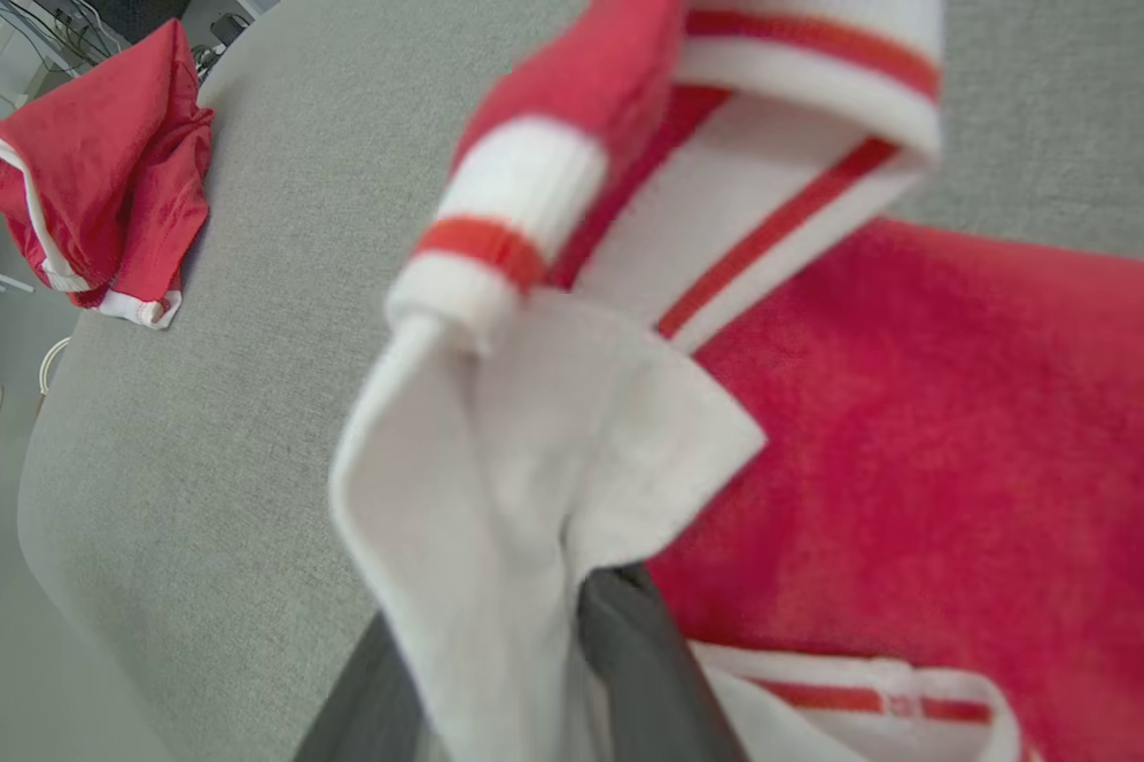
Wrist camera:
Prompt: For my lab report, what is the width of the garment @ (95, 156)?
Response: 12.1 cm wide.

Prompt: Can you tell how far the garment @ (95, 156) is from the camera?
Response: 30.0 cm or so.

